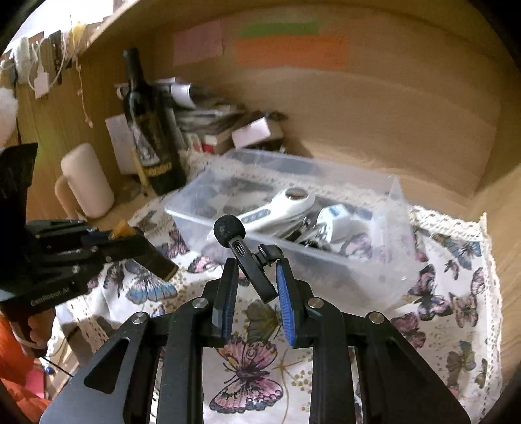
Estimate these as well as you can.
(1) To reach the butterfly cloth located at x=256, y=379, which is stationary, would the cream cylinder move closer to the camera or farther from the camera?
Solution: closer
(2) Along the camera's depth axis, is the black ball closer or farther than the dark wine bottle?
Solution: closer
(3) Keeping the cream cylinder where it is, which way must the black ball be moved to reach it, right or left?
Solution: left
